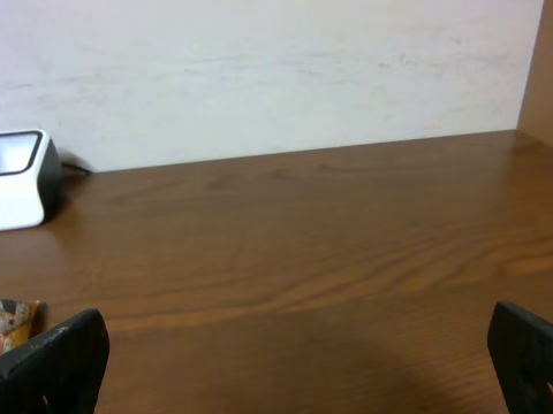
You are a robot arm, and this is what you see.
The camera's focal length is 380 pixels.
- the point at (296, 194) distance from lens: 497 mm
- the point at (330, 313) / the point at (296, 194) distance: 210 mm
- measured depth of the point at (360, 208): 460 mm
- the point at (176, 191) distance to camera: 526 mm
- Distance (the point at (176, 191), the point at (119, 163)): 136 mm
